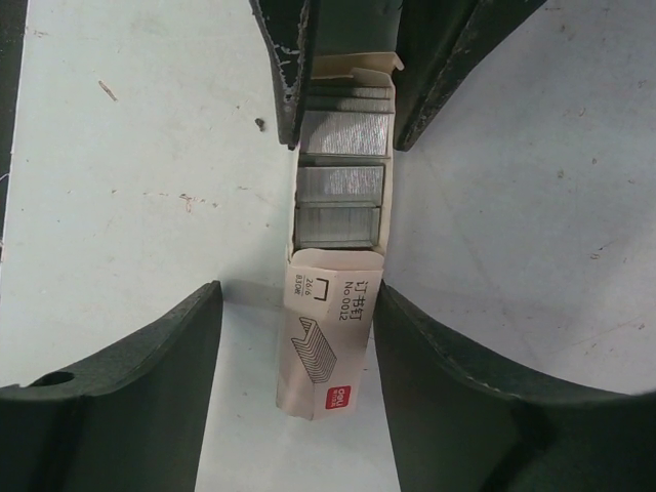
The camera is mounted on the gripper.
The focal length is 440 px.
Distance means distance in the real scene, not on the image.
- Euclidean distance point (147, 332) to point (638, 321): 17.1 cm
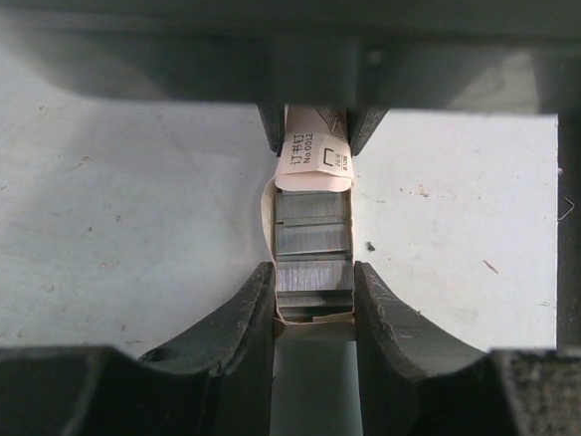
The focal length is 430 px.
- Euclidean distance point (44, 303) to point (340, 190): 11.0 cm
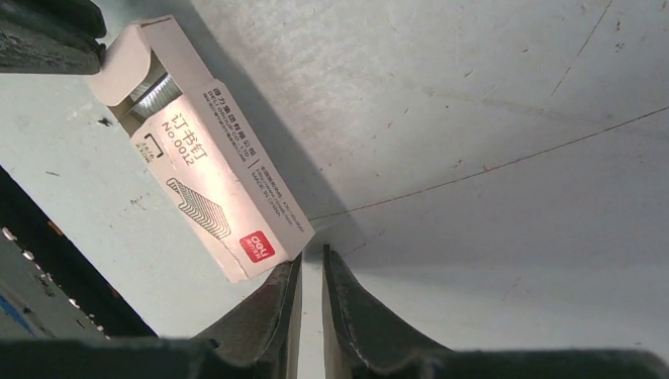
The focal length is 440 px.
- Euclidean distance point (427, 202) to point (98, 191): 12.7 cm
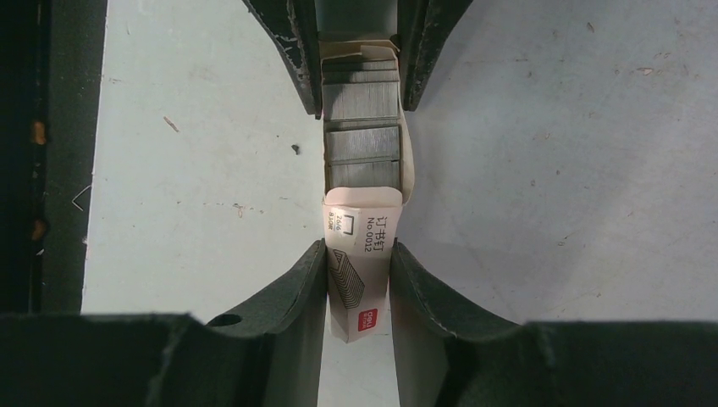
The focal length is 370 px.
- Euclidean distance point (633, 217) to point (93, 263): 23.3 cm
